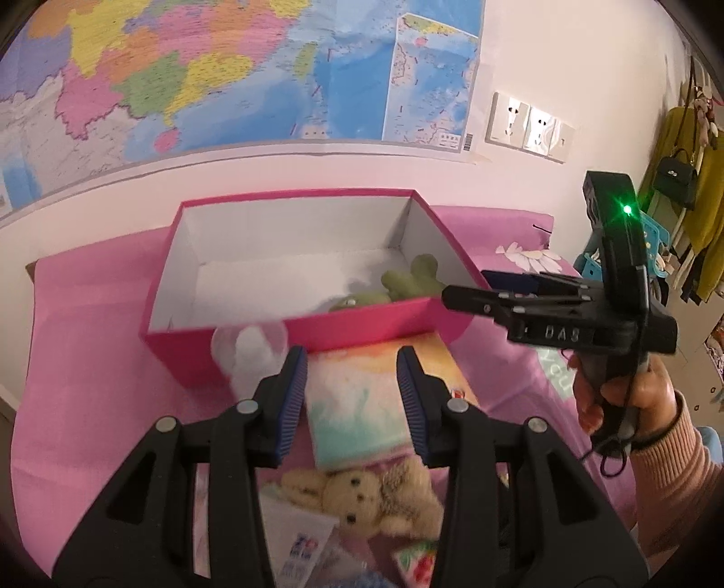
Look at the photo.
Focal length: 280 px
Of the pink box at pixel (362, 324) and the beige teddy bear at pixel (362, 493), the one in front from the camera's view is the beige teddy bear.
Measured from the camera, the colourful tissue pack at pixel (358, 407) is 7 in away.
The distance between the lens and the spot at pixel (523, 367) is 10 in.
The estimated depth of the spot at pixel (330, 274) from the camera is 13 in.
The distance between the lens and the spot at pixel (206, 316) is 10 in.
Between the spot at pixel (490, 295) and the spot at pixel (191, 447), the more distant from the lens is the spot at pixel (490, 295).
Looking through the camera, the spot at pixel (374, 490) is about 6 in away.
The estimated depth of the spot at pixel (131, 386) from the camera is 8 in.
